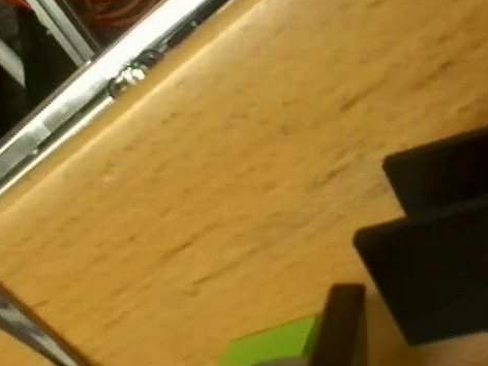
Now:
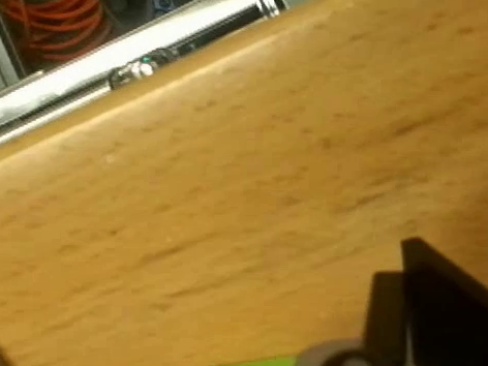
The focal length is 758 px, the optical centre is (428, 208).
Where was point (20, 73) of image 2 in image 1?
[90, 50]
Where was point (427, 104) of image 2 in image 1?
[362, 78]
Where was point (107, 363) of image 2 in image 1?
[162, 345]
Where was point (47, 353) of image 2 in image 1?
[112, 344]
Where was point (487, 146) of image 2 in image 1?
[427, 104]
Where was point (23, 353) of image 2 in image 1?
[94, 347]
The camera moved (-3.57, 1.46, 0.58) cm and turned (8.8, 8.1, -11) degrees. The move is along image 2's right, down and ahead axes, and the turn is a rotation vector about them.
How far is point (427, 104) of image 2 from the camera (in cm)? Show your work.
Same point in image 1: (362, 78)
Lens distortion: small
With the camera's turn undone = (362, 78) rotated by (-8.8, -8.1, 11) degrees = (270, 173)
Disparity in x = 270 - 427 = -157 px
Pixels from centre = 270 - 428 = -158 px
Depth = (focal length * move right - pixels from centre * move ahead) / disparity = (758 * (-3.57) - (-158) * 0.58) / (-157) = (-2706.06 - (-91.64)) / (-157) = -2614.42 / (-157) = 16.7 cm
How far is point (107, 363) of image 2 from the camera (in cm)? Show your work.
Same point in image 1: (162, 345)
Lens distortion: small
With the camera's turn undone = (162, 345) rotated by (-8.8, -8.1, 11) degrees = (-14, 412)
Disparity in x = -14 - 107 = -121 px
Pixels from centre = -14 - 428 = -442 px
Depth = (focal length * move right - pixels from centre * move ahead) / disparity = (758 * (-3.57) - (-442) * 0.58) / (-121) = (-2706.06 - (-256.36)) / (-121) = -2449.7 / (-121) = 20.2 cm
